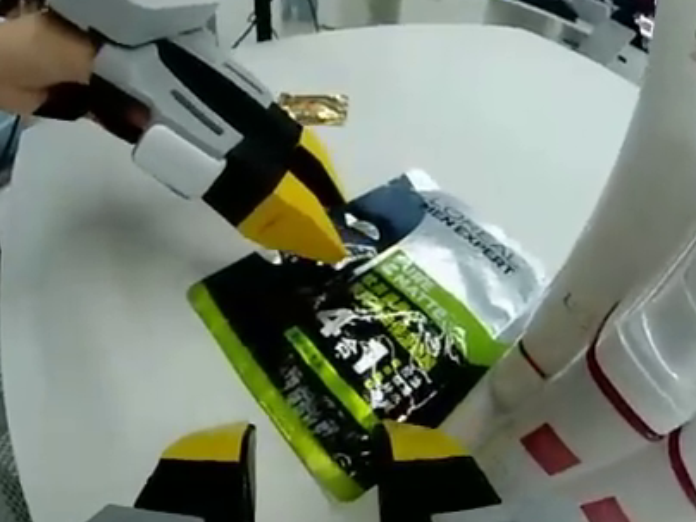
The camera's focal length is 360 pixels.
Give me the depth of the green sachet at x=367, y=350. Use a full sentence. -> Measured from the camera, the green sachet at x=367, y=350 is 5.8 inches away.
If you stretched a string from the spot at x=45, y=374 straight to the green sachet at x=367, y=350, how long would it be? Use a full sentence. -> The green sachet at x=367, y=350 lies at a distance from the spot at x=45, y=374 of about 6.0 inches.
Quick one: depth of the spot at x=426, y=440? Use a full sentence. -> From the viewpoint of this photo, the spot at x=426, y=440 is 3.6 inches away.
